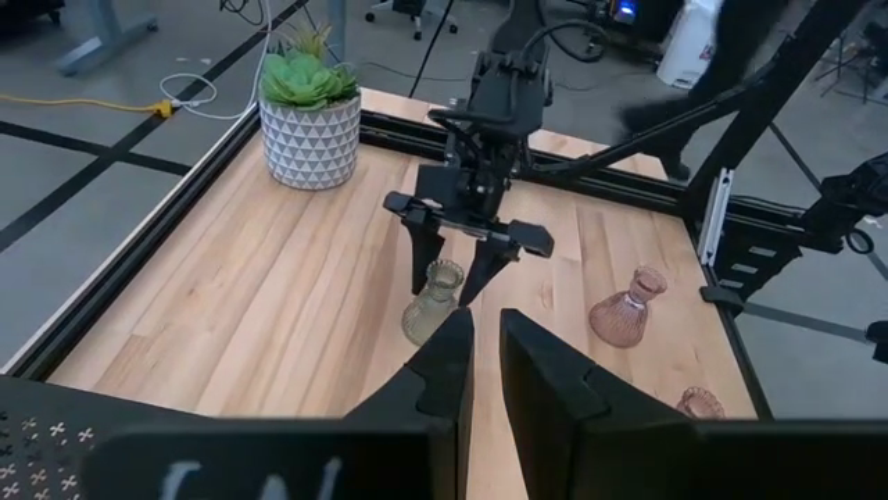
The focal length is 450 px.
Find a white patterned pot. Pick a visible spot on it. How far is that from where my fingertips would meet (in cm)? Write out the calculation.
Where the fingertips would meet: at (489, 332), depth ≈ 11.0 cm
White patterned pot: at (310, 139), depth ≈ 57.7 cm
Forward = object depth - fingertip depth = 57.7 - 11.0 = 46.7 cm
Right of the fingertips ≈ -18.7 cm
Down from the fingertips ≈ -16.6 cm
Distance = √(forward² + right² + down²) = √(46.7² + (-18.7)² + (-16.6)²) = 53.0 cm
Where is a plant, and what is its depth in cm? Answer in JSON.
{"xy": [307, 85], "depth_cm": 54.3}
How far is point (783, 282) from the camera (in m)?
2.06
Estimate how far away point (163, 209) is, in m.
0.55
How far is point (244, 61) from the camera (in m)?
2.60
